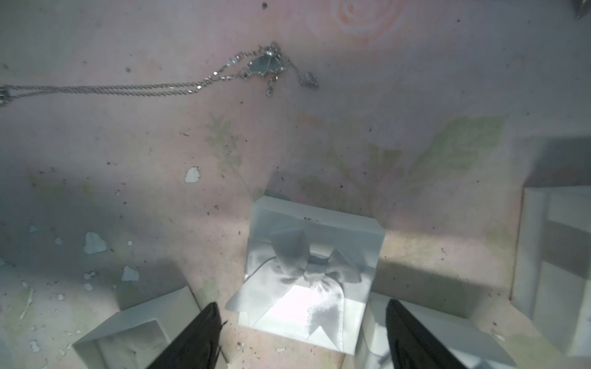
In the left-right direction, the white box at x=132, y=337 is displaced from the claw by 0.12 meters to the left.
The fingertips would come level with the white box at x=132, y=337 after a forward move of 0.02 meters.
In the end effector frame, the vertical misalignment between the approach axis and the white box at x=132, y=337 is 0.06 meters down.
